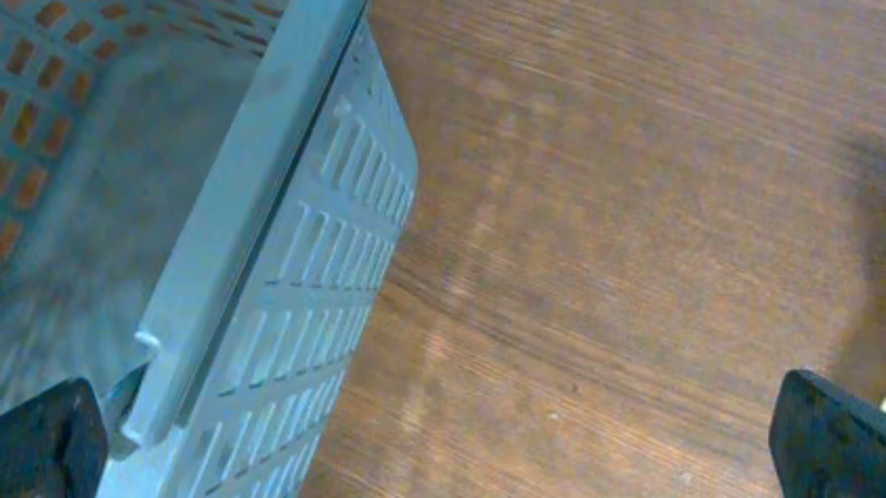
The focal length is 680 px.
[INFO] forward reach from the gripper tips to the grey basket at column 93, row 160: 32.7 centimetres.
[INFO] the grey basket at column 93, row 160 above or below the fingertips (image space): Above.
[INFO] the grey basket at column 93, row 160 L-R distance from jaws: 22.7 centimetres to the left.
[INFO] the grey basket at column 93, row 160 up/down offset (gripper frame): 11.5 centimetres down.
